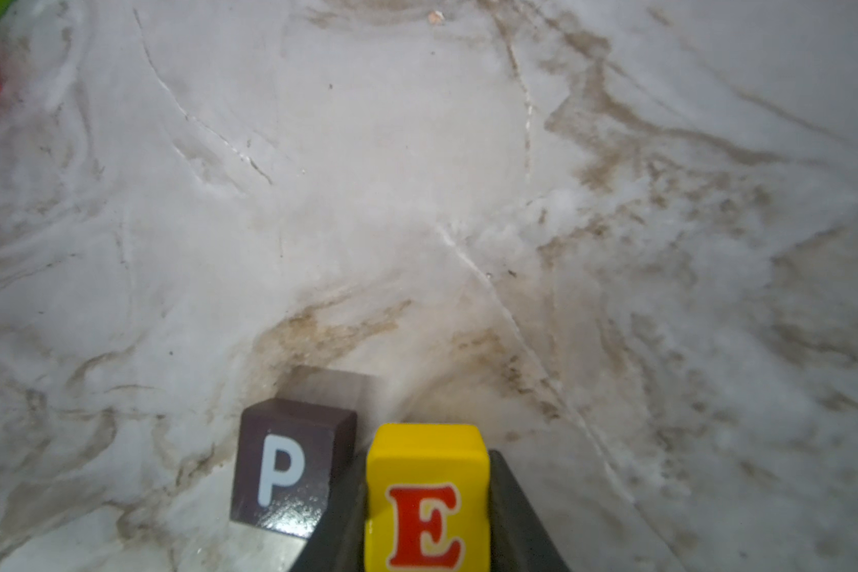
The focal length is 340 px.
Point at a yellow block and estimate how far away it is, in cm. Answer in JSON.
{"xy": [427, 528], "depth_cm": 7.8}
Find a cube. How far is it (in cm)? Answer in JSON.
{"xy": [297, 438], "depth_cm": 9.4}
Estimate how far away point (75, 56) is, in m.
0.146
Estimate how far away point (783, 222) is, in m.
0.090
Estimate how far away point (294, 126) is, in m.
0.122
